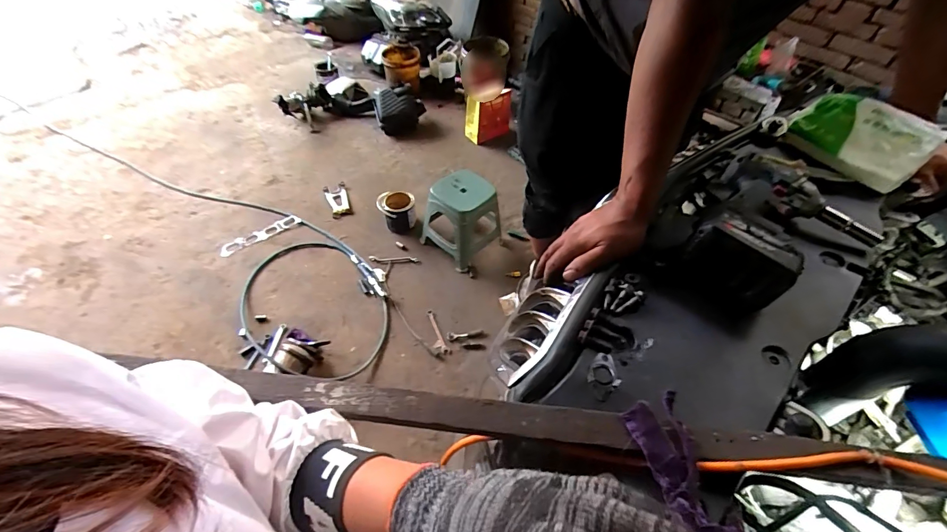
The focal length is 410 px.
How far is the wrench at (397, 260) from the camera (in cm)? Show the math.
Opposite edges: (369, 260), (419, 260)
Actual size across the view ≈ 23.7 cm
Apparent size = 419 - 369 = 50 px
Distance = focal length × actual size / apparent size = 410 × 23.7 / 50 = 194.3 cm
